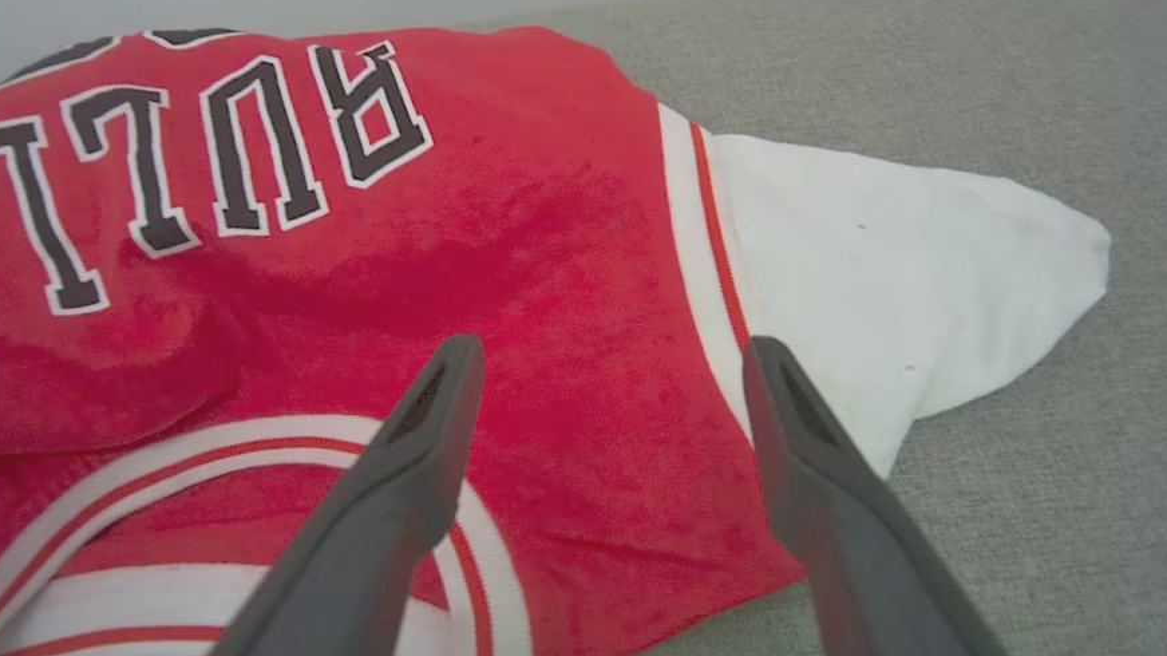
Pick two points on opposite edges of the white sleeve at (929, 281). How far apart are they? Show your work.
Real size ≈ 8.9 cm
Endpoints: (810, 147), (1014, 376)
Size in pixels = √((1014 - 810)² + (376 - 147)²) = 307 px
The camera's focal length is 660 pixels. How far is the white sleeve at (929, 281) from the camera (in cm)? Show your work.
Depth = focal length · real size / size in pixels = 660 · 8.9 / 307 = 19.1 cm
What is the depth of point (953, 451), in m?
0.165
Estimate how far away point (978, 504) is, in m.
0.157
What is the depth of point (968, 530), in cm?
15.3
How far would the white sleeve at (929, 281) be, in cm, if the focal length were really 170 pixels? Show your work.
Depth = focal length · real size / size in pixels = 170 · 8.9 / 307 = 4.9 cm
